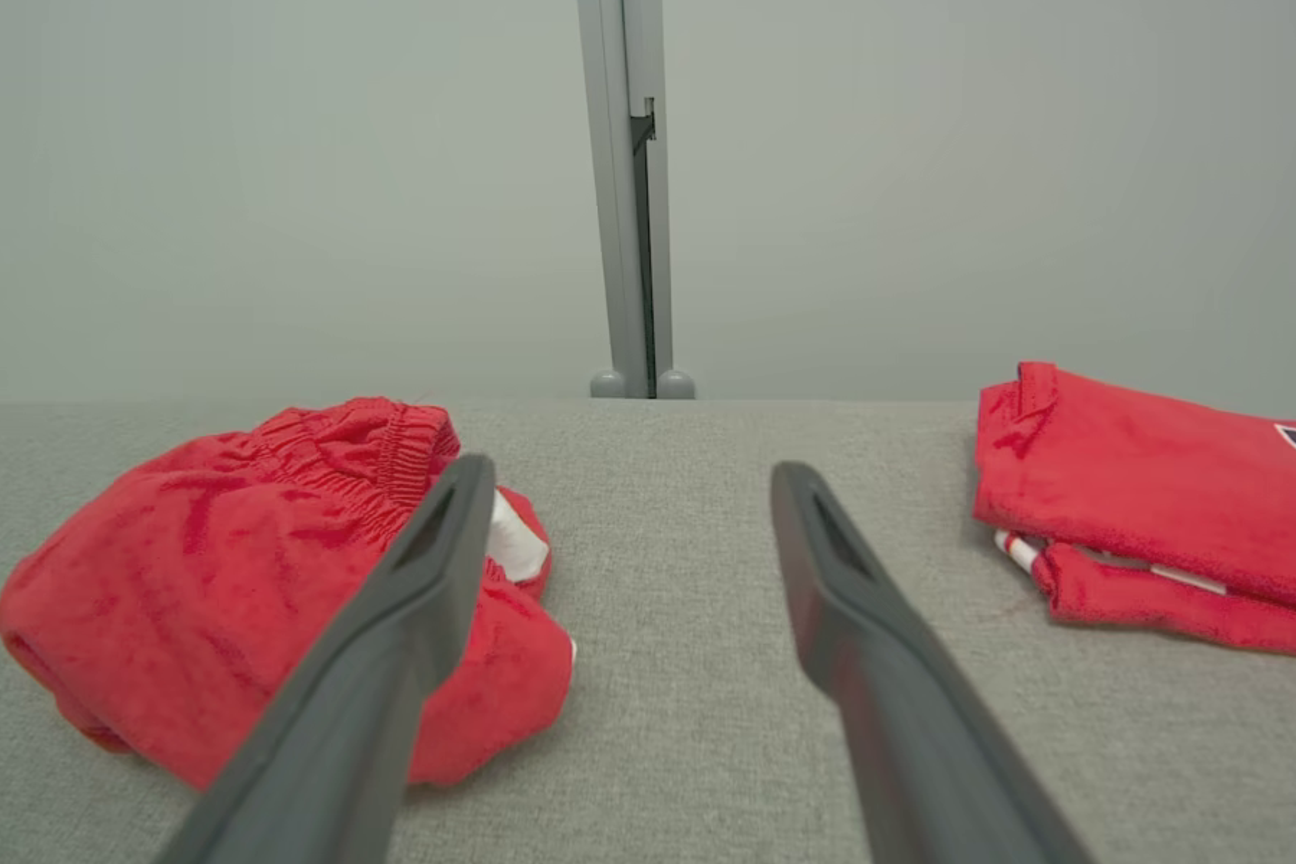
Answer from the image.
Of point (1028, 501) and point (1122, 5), point (1028, 501) is lower.
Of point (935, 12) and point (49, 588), point (49, 588) is lower.
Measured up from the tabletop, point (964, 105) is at 10.8 cm.
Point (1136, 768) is 0.0 cm above the tabletop.
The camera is 20.0 cm above the tabletop.
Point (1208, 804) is 0.0 cm above the tabletop.
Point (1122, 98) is 11.2 cm above the tabletop.
